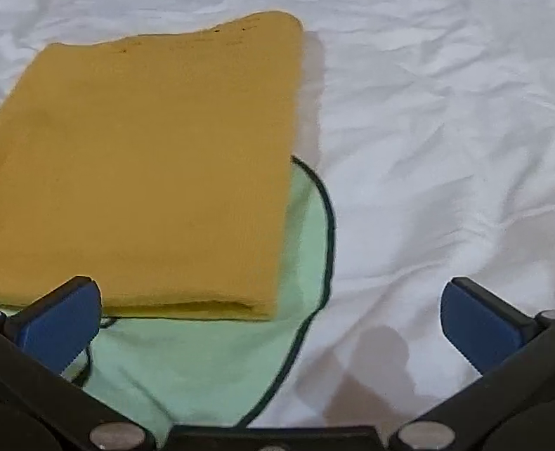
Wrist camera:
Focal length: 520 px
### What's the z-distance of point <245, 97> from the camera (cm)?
about 27.8cm

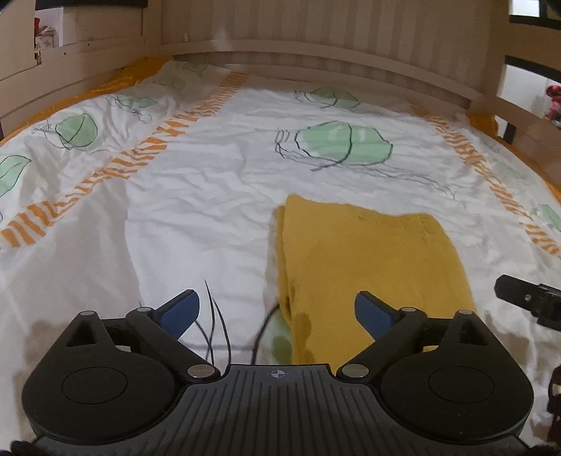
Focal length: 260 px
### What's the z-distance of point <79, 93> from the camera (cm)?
about 61.0cm

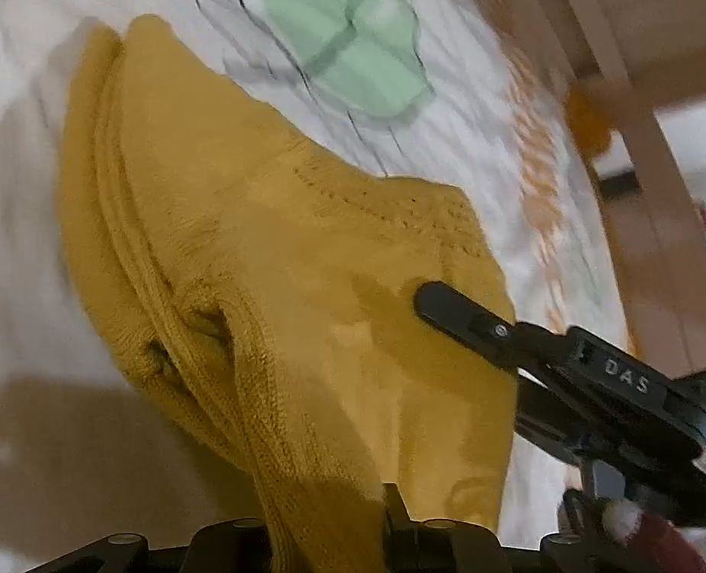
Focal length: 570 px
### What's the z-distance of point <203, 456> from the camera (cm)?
about 17.3cm

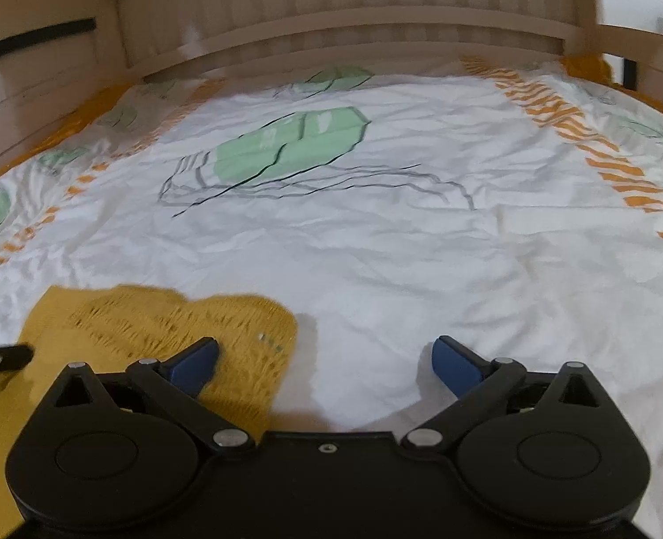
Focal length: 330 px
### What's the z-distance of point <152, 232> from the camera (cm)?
about 28.0cm

